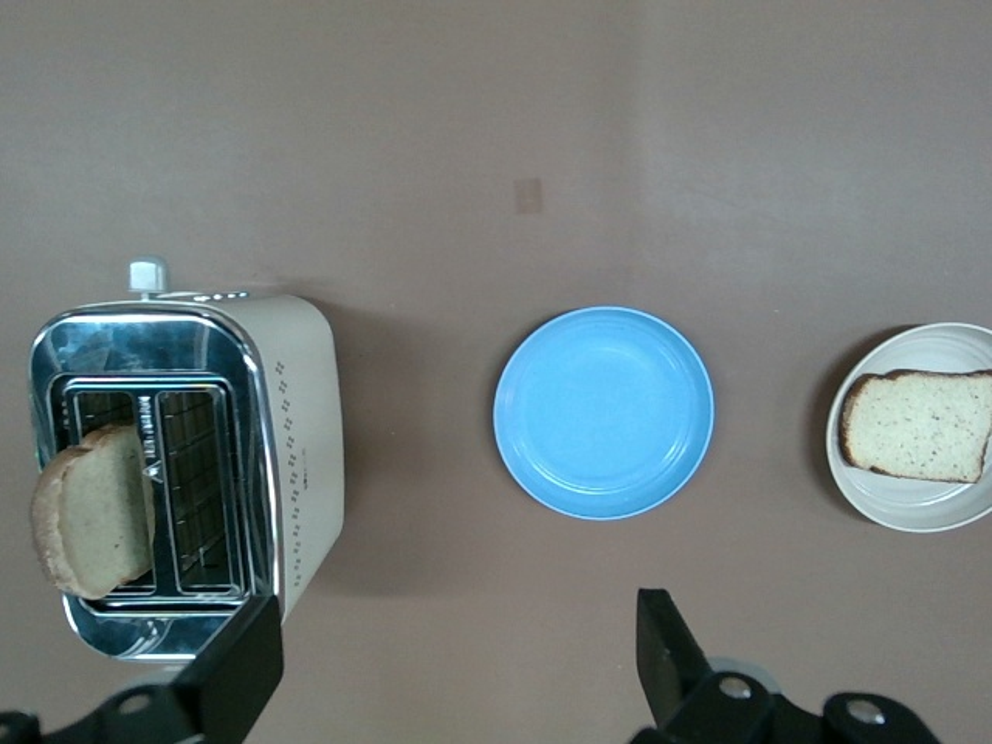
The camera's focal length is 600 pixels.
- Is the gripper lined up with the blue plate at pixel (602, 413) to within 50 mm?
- No
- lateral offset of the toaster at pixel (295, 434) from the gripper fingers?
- Left 137 mm
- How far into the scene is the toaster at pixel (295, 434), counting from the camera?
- Approximately 429 mm
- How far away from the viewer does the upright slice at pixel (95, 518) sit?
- Approximately 373 mm
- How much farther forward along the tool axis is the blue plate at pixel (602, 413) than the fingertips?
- Approximately 395 mm
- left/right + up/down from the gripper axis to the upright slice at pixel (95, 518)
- Left 245 mm; down 44 mm
